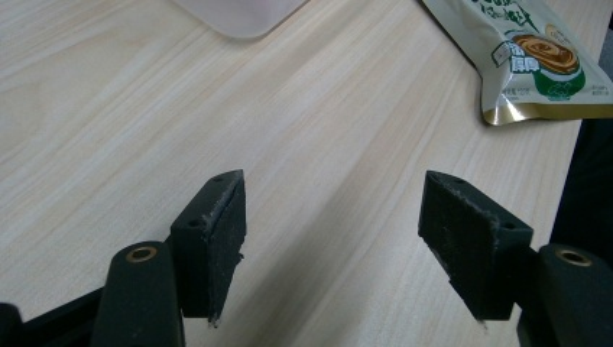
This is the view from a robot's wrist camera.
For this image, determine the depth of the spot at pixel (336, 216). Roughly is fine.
approx. 0.15 meters
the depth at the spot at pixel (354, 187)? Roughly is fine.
approx. 0.16 meters
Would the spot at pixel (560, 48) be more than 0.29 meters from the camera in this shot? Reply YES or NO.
NO
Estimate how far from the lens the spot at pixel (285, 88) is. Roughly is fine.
approx. 0.17 meters
